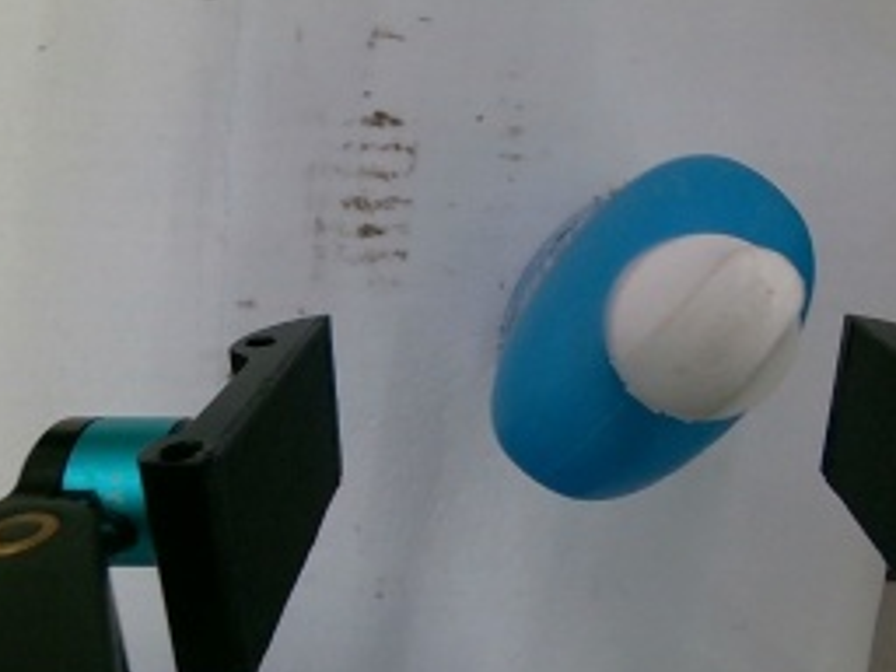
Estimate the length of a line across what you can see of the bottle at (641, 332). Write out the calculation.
Real size ≈ 8.0 cm
Endpoints: (513, 461), (778, 196)
Size in pixels = √((778 - 513)² + (461 - 196)²) = 375 px
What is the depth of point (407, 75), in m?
0.309
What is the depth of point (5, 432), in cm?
32.5
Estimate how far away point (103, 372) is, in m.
0.323
